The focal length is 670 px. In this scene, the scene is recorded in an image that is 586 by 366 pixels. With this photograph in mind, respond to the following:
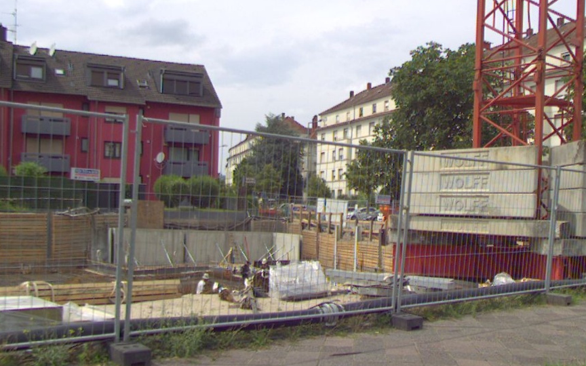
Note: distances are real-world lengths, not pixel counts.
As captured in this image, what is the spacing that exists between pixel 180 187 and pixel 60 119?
1267 cm

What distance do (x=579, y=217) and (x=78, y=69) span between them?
1938 inches

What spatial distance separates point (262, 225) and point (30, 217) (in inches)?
672

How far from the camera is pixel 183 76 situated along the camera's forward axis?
5786 cm

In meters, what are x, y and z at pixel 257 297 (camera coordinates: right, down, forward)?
(-0.64, 2.01, 12.20)

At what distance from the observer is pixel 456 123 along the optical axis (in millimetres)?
35694

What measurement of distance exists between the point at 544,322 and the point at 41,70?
51960 millimetres

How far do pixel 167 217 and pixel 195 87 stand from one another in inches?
642

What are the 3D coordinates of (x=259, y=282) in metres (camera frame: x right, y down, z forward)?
(-0.67, 1.98, 13.73)

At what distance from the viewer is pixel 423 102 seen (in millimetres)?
36713

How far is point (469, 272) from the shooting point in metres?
17.8

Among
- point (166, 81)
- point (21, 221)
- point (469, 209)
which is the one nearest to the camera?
point (469, 209)

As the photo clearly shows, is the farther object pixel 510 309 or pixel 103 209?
pixel 103 209

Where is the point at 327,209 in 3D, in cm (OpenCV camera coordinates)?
(262, 190, 5001)

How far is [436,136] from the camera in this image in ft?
113

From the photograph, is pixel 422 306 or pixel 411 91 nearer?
pixel 422 306

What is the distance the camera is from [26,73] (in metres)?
53.2

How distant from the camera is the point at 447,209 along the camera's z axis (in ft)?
54.4

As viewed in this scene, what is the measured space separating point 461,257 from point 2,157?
42773 mm

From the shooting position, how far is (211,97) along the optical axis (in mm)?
58550

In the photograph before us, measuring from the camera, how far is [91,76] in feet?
181

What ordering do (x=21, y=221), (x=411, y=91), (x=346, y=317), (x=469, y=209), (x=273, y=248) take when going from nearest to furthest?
(x=346, y=317) < (x=469, y=209) < (x=411, y=91) < (x=21, y=221) < (x=273, y=248)

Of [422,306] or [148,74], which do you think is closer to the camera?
[422,306]
